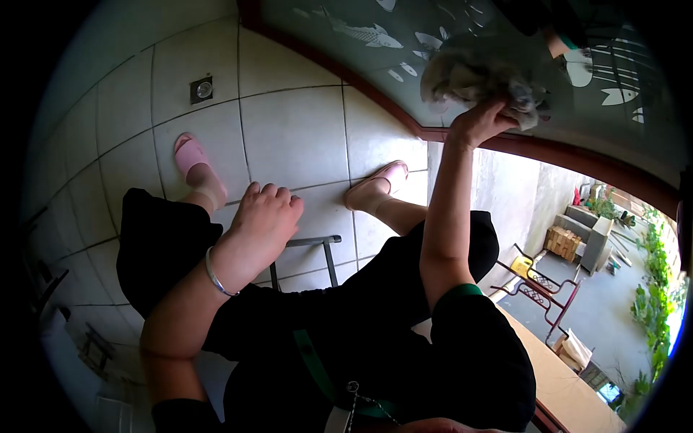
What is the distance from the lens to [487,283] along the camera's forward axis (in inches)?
53.11

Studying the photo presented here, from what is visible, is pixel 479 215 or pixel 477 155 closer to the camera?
pixel 479 215

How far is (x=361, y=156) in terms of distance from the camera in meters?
0.70

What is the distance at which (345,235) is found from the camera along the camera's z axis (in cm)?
78.8

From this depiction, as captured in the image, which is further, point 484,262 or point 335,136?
point 335,136

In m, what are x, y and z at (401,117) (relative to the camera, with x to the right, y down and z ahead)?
(0.150, -0.357, 0.685)

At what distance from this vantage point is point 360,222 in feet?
2.60

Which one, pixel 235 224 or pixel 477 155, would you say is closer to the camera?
pixel 235 224

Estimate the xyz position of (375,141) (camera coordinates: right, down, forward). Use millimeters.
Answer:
(63, -270, 705)

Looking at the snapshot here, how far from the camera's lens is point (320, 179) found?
2.242 ft

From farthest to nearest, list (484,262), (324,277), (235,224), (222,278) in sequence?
(324,277) → (484,262) → (235,224) → (222,278)

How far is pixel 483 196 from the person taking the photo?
100.5cm

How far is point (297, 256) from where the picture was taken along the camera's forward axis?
0.73m

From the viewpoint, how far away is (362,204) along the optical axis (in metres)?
0.65

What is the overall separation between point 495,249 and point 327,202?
52.4 cm

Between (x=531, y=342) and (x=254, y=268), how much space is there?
108.2 centimetres

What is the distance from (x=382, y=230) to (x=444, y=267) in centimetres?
51.3

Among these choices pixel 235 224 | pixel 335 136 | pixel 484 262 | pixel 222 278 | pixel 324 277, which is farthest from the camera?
pixel 324 277

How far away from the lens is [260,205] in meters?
0.24

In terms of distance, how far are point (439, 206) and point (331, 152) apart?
0.42 meters

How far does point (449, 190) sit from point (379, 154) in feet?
1.44

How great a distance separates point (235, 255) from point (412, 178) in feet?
2.24

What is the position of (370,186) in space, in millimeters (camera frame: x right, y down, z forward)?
(43, -112, 687)
